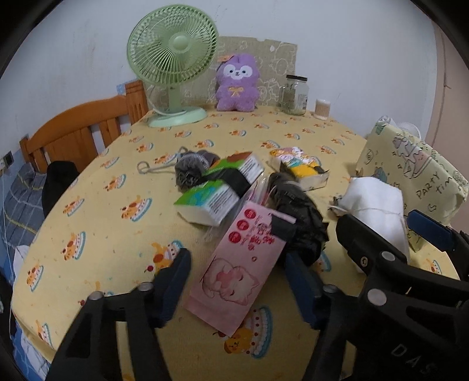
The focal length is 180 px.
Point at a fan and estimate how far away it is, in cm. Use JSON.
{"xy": [173, 58], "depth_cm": 26.7}
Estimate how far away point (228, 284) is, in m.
0.107
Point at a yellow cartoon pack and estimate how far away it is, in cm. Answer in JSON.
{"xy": [299, 167], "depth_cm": 20.0}
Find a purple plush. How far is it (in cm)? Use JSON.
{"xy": [237, 85], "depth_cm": 46.5}
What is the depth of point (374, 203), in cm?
12.7
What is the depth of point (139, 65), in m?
0.248
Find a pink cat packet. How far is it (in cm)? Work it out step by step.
Position in the image: (240, 272)
Opposite edges: (215, 249), (266, 281)
Size in pixels = √((266 - 215)² + (281 - 249)²) = 60 px
True size ≈ 3.9 cm
Depth = focal length · true size / size in pixels = 180 · 3.9 / 60 = 11.7 cm
